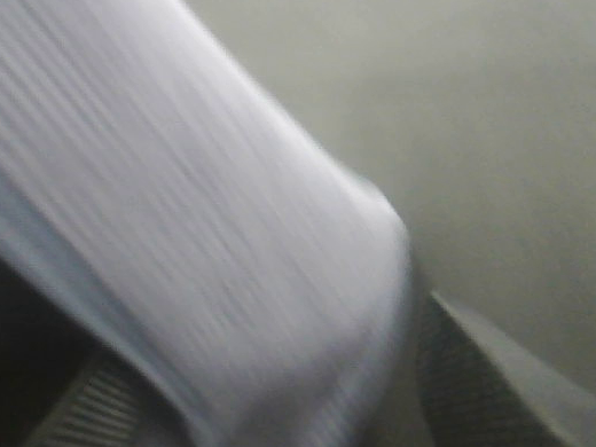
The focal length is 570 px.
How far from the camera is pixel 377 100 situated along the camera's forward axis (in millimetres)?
312

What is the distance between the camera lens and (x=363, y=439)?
0.575 ft

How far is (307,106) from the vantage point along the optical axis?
0.319 m

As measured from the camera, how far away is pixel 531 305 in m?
0.201

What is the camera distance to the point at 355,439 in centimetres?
17.4

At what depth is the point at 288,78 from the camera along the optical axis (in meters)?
0.337

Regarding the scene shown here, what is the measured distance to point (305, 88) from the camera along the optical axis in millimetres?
329

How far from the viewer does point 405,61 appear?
33.0cm
